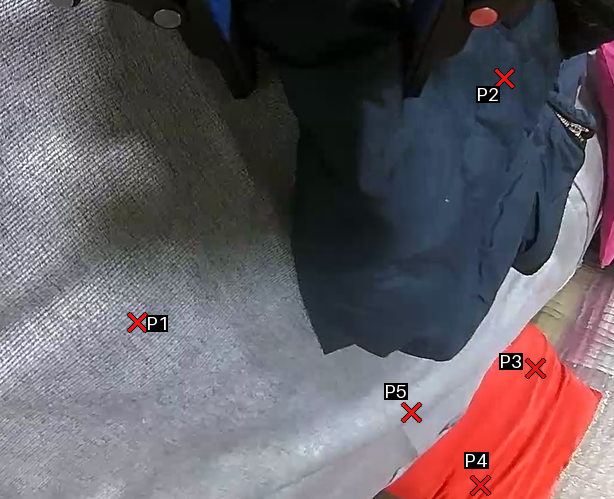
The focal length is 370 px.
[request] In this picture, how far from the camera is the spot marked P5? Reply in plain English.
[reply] Close to 10.9 inches.
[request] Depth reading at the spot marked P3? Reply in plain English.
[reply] Maybe 21.9 inches.
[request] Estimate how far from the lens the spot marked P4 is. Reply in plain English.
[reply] The spot marked P4 sits about 18.9 inches away.
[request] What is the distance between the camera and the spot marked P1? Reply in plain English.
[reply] Looks like 4.5 inches.
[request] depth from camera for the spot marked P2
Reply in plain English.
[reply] About 5.8 inches.
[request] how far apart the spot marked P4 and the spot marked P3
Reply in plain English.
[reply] Roughly 9.1 inches.
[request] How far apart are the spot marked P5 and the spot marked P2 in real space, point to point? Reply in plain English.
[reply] Roughly 10.0 inches.
